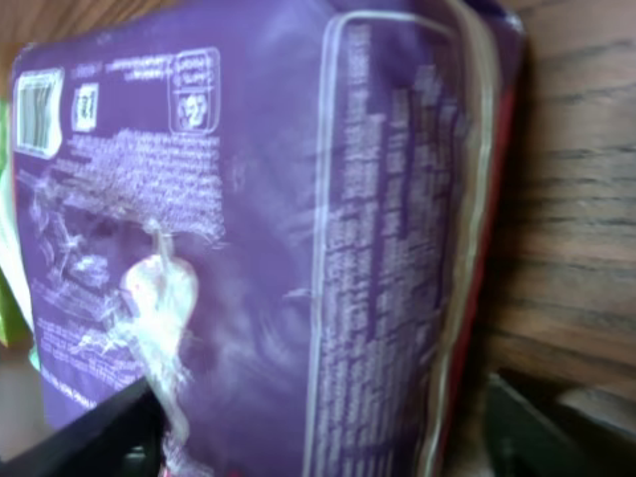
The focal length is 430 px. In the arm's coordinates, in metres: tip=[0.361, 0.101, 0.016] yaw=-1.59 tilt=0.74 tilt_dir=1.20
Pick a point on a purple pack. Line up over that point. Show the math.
Purple pack: pixel (260, 139)
Where the gripper would land: (324, 394)
Offset right in the image ≈ 0.011 m (as if seen from straight overhead; perspective puts the point's pixel left of the landing spot)
Offset up in the image ≈ 0.054 m
Image right, in the arm's axes = (cos(yaw), sin(yaw)) = (cos(-1.59), sin(-1.59)) = (-0.019, -1.000)
Image up, in the arm's axes = (-sin(yaw), cos(yaw)) = (1.000, -0.019)
Move = offset right * image right + offset up * image up = 0.011 * (-0.019, -1.000) + 0.054 * (1.000, -0.019) = (0.054, -0.012) m
Target = tip + move = (0.361, 0.101) + (0.054, -0.012) = (0.415, 0.089) m
Distance to move = sqrt(0.054^2 + (-0.012)^2) = 0.055 m
Lined up before moving (within 0.02 m)? 0.055 >= 0.02, so no
